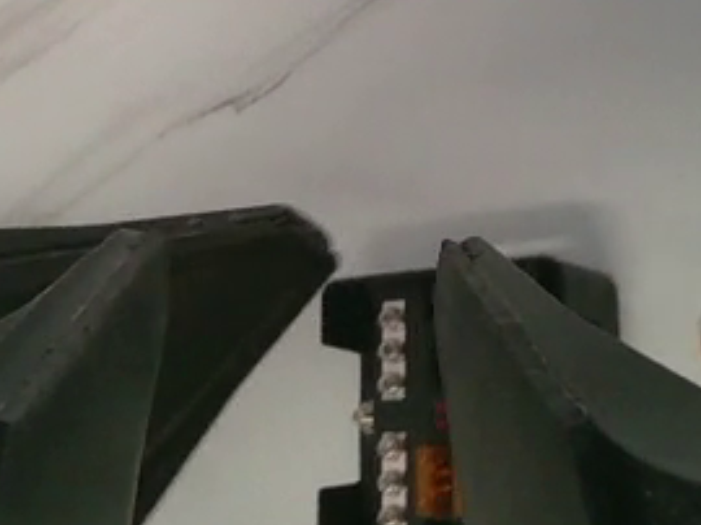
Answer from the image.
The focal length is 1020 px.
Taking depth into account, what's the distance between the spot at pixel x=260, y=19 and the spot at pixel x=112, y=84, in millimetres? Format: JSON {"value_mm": 102}
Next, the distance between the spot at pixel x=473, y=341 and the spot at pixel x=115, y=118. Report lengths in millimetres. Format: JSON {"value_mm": 390}
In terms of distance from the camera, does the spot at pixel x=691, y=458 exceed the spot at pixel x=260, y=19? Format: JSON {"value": false}
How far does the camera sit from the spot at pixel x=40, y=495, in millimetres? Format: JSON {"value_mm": 85}
